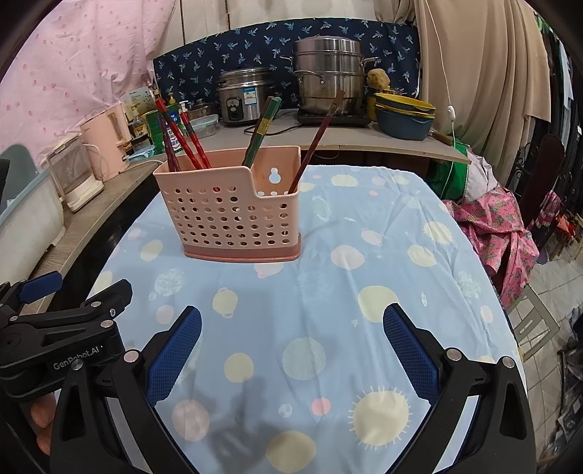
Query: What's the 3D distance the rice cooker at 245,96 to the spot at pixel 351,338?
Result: 0.916 m
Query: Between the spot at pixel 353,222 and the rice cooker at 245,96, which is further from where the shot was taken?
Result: The rice cooker at 245,96
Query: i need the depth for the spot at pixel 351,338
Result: 0.229 m
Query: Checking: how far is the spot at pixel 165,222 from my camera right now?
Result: 0.399 m
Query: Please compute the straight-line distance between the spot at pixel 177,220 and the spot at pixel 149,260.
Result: 0.107 m
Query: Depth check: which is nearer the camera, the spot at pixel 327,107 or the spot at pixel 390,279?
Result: The spot at pixel 390,279
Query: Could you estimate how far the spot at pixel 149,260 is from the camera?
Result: 0.327 m
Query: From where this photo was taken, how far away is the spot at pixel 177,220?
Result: 0.288 m
